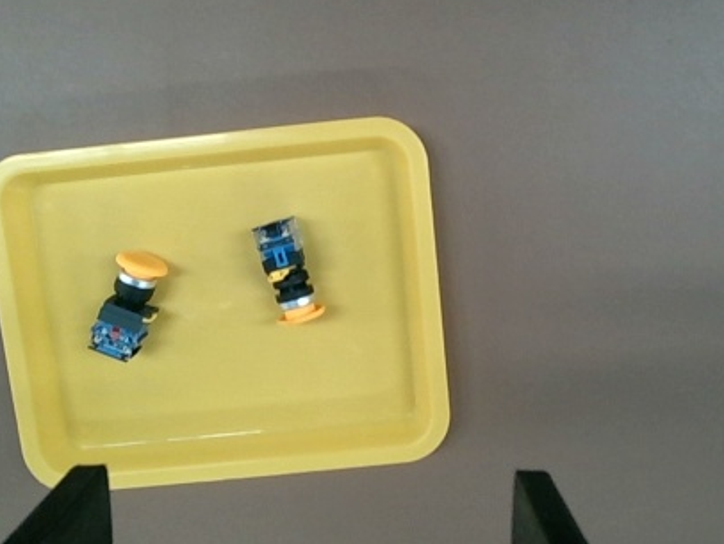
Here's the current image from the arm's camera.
Relative to my gripper, is the yellow tray located at [230, 393] on the left or the right? Left.
How far forward until the jaws are level with the yellow tray located at [230, 393]? Roughly is fine. 15 in.
